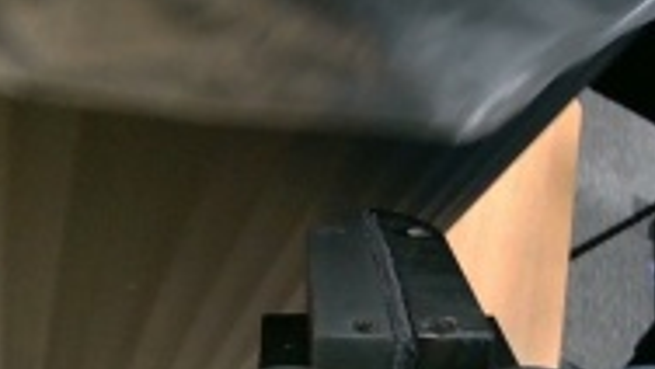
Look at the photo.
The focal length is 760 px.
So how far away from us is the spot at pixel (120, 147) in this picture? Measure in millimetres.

~124 mm.

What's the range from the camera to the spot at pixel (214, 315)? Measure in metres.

~0.164 m.

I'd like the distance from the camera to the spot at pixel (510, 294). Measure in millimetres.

~424 mm.

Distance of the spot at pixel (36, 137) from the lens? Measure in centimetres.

~12.2 cm.

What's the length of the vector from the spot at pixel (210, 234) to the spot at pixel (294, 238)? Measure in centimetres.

~1.6 cm.

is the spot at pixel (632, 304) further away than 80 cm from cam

Yes.

